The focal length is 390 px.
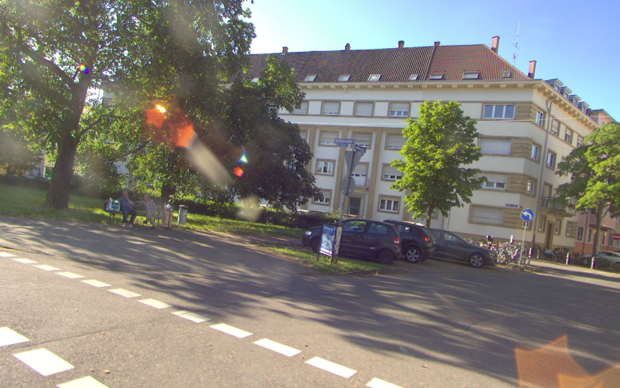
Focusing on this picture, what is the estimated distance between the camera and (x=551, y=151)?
39.6m

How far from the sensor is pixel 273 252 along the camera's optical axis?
41.9 feet

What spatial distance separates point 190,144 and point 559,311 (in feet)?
47.1

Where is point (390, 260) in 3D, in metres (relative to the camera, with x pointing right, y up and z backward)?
(2.85, -2.26, -13.80)

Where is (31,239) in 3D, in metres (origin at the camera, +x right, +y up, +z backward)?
(-6.58, -1.03, -8.92)

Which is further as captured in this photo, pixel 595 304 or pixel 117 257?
pixel 595 304

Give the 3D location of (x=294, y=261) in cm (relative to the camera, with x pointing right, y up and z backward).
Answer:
(-49, -197, -1166)

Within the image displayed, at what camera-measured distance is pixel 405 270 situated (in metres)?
13.1

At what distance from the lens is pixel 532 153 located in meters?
37.0

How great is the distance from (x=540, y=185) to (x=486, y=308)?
116ft

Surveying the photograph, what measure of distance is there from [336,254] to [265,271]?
3.22 m

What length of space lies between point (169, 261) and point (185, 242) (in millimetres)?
2847

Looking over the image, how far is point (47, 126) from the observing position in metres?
14.7

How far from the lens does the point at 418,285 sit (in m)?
10.4

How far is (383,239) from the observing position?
548 inches

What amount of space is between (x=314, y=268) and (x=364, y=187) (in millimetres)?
29826

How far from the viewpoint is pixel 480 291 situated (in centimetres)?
1046

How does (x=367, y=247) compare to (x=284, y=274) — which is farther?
(x=367, y=247)

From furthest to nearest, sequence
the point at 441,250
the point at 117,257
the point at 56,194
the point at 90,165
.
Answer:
the point at 90,165
the point at 441,250
the point at 56,194
the point at 117,257

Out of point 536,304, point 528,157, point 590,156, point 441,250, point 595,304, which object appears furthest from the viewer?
point 528,157

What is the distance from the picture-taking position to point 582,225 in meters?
47.0

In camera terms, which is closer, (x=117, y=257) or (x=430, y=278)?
(x=117, y=257)

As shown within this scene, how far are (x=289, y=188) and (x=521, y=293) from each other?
1062 cm
